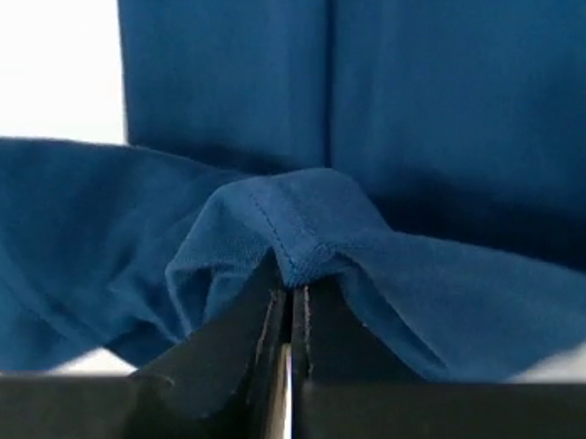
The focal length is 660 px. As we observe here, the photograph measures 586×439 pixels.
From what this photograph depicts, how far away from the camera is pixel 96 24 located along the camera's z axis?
0.951ft

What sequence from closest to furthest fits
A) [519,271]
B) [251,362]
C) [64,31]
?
1. [251,362]
2. [519,271]
3. [64,31]

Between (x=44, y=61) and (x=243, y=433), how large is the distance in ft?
0.986

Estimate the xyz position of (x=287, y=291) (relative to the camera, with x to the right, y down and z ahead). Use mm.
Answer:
(-1, 12, 115)

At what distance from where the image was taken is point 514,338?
190 millimetres

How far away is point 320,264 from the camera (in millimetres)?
129

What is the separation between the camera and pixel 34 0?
307 mm

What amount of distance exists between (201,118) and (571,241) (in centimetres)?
15.0

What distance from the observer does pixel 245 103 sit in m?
0.257

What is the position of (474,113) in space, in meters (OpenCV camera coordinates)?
(0.060, -0.035, 0.213)

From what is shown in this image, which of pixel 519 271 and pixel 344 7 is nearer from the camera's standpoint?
pixel 519 271

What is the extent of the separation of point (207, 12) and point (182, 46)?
19 millimetres

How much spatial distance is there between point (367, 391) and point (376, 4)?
20.4cm

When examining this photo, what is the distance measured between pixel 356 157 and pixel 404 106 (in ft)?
0.087

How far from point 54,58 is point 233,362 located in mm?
266

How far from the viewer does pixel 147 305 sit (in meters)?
0.207

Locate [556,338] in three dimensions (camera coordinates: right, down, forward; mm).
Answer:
(80, 36, 196)

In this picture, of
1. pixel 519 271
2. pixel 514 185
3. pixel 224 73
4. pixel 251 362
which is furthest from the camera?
pixel 224 73

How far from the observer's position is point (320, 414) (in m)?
0.035

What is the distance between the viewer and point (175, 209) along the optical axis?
8.81 inches

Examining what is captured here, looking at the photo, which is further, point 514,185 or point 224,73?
point 224,73

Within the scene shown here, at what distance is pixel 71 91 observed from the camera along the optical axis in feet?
1.020
